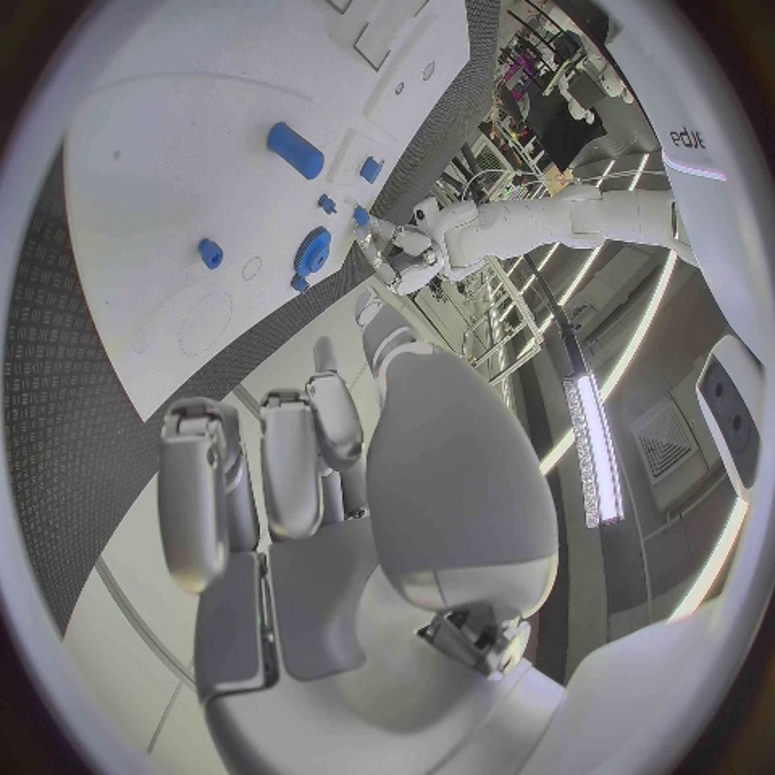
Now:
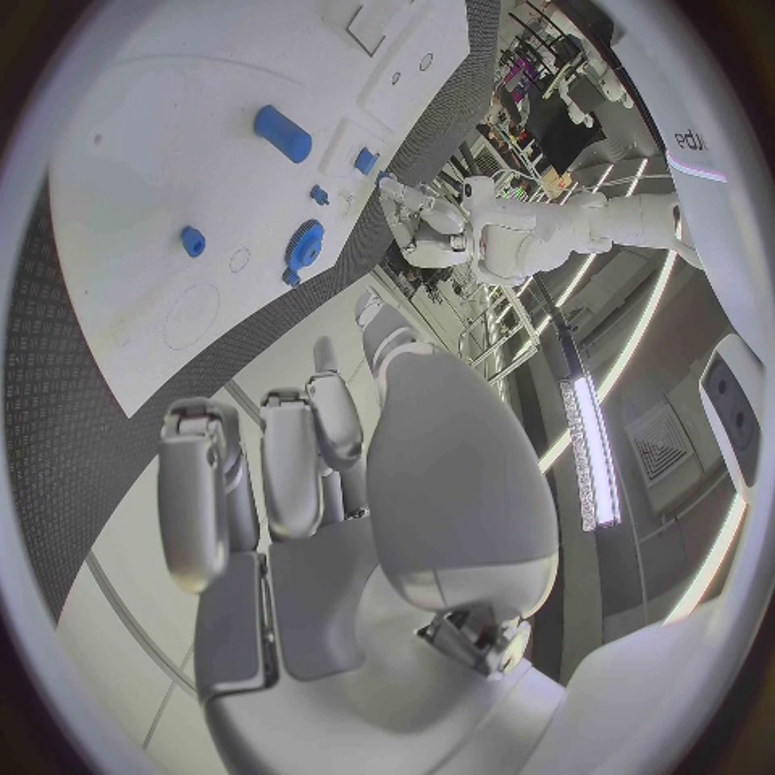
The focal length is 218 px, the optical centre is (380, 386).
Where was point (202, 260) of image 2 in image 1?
[218, 270]
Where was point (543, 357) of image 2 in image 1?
[547, 355]
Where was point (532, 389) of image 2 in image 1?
[536, 388]
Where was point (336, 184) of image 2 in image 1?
[343, 193]
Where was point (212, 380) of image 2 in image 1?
[223, 383]
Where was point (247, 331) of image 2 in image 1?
[257, 336]
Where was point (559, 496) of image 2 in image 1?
[563, 493]
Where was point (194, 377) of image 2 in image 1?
[207, 381]
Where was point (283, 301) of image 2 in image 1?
[291, 305]
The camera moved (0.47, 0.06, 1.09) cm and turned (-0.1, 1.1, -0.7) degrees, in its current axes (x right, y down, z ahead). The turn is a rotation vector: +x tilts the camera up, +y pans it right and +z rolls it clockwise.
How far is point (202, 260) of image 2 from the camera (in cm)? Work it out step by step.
In image 1: (218, 270)
Lens distortion: too large to triangulate
Depth by eye ≈ 13.0 cm
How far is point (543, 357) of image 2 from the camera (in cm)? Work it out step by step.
In image 1: (547, 355)
Lens distortion: too large to triangulate
Depth by eye ≈ 210.2 cm
